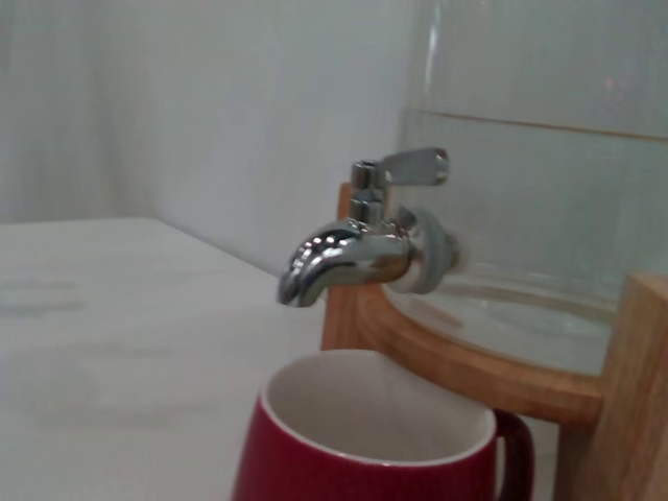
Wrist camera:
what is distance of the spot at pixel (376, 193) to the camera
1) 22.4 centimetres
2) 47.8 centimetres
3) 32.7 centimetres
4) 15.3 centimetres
1) 22.4 centimetres
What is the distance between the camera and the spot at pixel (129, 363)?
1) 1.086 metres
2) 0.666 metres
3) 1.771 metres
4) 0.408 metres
4) 0.408 metres
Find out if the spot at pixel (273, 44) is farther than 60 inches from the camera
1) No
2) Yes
1) No
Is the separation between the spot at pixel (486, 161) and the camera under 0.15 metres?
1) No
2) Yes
1) No
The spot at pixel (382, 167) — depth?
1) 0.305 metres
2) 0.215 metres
2) 0.215 metres
